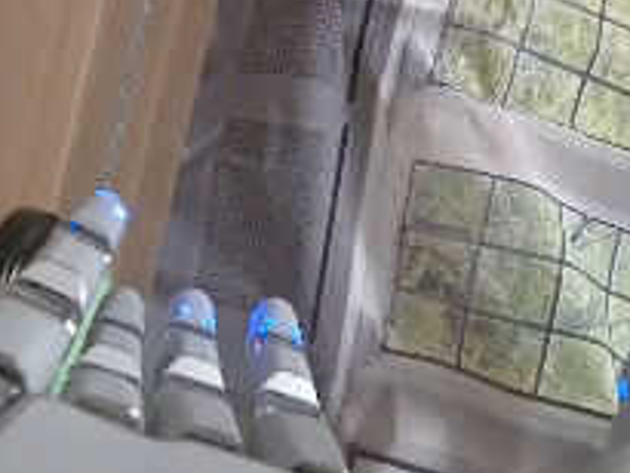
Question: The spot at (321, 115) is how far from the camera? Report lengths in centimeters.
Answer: 63.3 centimeters

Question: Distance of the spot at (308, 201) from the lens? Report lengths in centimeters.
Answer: 63.2 centimeters

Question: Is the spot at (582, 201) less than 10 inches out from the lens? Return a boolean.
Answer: false

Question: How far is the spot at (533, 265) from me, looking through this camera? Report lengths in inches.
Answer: 23.4 inches

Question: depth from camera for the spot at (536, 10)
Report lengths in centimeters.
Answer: 63.6 centimeters

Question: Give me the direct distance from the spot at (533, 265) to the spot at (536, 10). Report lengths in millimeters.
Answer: 214 millimeters

